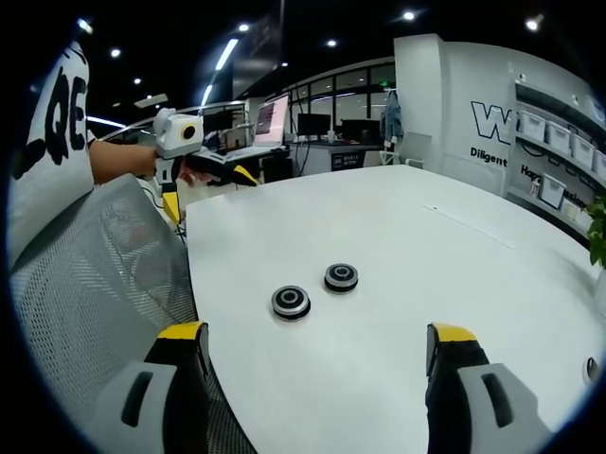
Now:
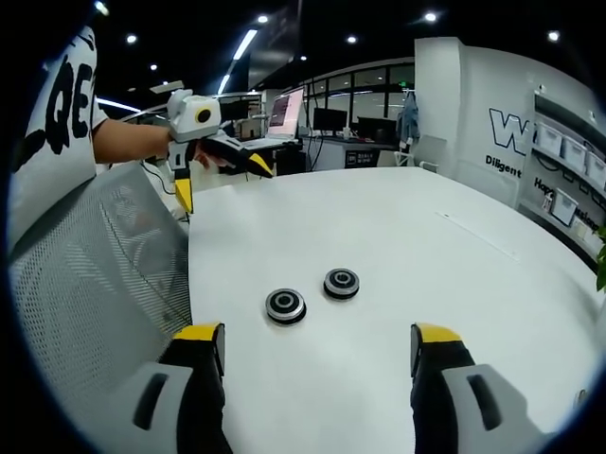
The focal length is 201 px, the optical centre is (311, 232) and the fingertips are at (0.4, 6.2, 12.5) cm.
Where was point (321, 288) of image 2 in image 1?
[322, 283]
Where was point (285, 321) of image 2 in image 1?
[291, 316]
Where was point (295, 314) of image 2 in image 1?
[300, 309]
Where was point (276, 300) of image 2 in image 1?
[281, 296]
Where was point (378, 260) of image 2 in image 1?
[373, 254]
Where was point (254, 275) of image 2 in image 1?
[256, 276]
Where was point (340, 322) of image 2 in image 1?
[343, 314]
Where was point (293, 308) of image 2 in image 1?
[298, 304]
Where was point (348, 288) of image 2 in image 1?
[348, 281]
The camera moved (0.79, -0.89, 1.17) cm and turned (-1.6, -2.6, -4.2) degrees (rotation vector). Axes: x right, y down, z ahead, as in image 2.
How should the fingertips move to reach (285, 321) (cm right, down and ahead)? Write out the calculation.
Match in image 1: (291, 316)
Lens distortion: too large to triangulate
Estimated depth ≈ 19.3 cm
Right of the camera ≈ -2.7 cm
Down from the camera ≈ 9.3 cm
Offset = (right, down, depth) - fingertips = (-2.7, 9.3, 19.3) - (0.4, 6.2, 12.5) = (-3.1, 3.1, 6.8) cm
Between the fingers? no
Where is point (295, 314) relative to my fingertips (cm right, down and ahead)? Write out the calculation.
Match in image 1: (300, 309)
Lens distortion: too large to triangulate
Estimated depth ≈ 19.4 cm
Right of the camera ≈ -1.6 cm
Down from the camera ≈ 8.4 cm
Offset = (right, down, depth) - fingertips = (-1.6, 8.4, 19.4) - (0.4, 6.2, 12.5) = (-2.0, 2.2, 6.9) cm
Between the fingers? no
